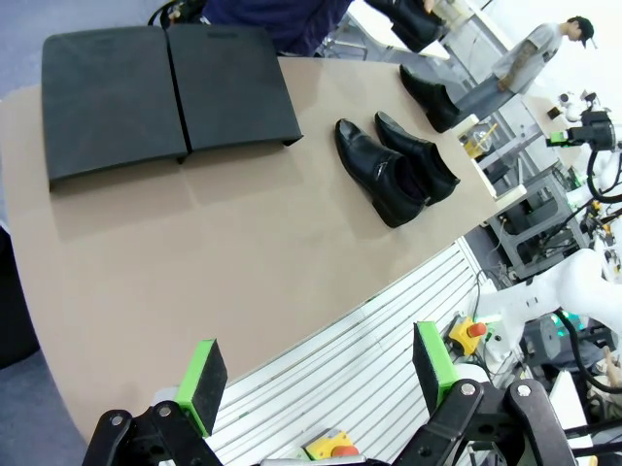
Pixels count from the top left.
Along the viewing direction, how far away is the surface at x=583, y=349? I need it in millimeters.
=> 1892 millimeters.
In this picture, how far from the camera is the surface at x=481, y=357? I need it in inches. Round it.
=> 35 inches.
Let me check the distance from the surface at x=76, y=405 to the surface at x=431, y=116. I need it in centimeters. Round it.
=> 112 centimeters.
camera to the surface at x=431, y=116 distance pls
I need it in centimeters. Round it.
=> 101 centimeters.
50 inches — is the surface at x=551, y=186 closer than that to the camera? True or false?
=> False.
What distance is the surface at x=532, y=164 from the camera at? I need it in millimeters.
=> 3413 millimeters.
